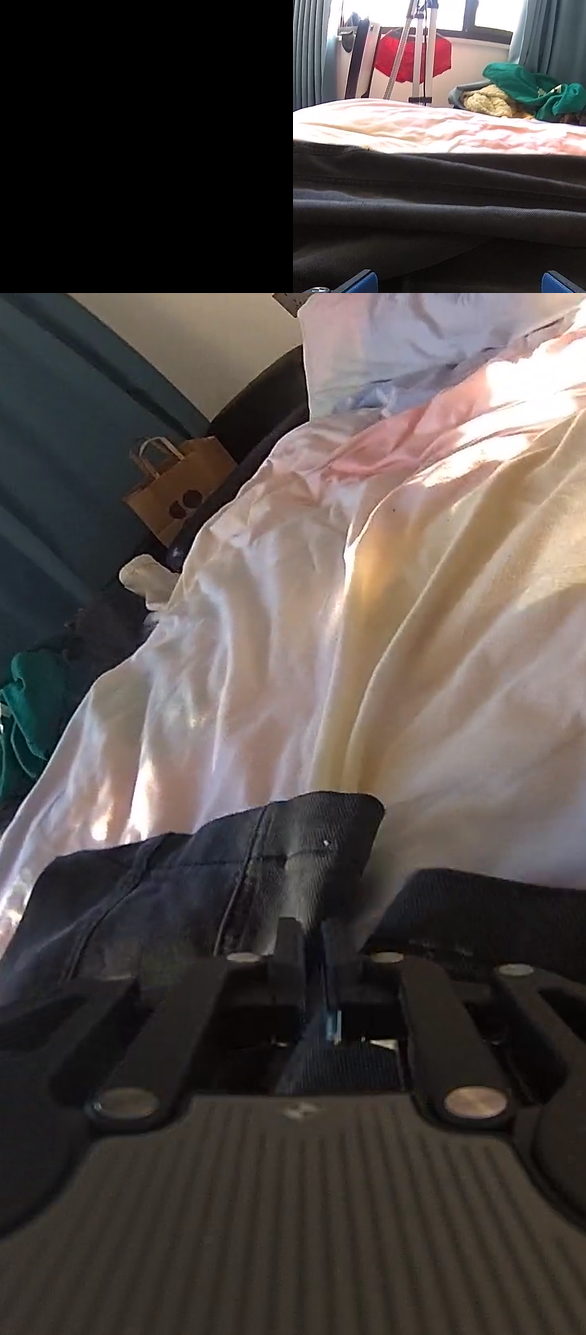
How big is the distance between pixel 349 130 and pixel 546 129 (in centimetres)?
45.2

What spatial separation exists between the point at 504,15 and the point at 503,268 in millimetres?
1972

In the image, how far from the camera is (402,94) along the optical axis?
5.046 feet

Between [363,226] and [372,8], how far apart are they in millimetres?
2011

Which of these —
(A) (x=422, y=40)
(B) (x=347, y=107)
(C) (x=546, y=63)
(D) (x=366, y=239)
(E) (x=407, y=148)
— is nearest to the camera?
(D) (x=366, y=239)

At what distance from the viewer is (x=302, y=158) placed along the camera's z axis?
313 millimetres

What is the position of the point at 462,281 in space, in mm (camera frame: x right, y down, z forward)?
(16, 98, 198)

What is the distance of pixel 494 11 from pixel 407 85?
89.3cm

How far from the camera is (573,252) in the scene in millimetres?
234

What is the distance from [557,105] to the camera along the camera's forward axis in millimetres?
1429

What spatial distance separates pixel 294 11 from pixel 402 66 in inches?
35.77

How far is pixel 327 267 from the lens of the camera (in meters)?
0.169

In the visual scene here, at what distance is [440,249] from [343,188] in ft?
0.465

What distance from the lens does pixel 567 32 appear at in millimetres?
1679

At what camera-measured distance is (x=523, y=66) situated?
167.3cm

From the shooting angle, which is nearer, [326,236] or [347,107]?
[326,236]

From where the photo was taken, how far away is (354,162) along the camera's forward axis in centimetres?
31.6

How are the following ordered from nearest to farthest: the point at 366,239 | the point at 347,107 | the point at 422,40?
the point at 366,239
the point at 347,107
the point at 422,40

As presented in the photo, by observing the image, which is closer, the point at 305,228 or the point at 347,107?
the point at 305,228

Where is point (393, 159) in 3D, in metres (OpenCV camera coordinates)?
(-0.051, 0.013, 0.321)

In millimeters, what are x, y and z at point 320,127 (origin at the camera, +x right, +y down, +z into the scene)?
(-227, -44, 529)

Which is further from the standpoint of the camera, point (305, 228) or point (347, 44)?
point (347, 44)

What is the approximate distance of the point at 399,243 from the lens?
19.9 centimetres
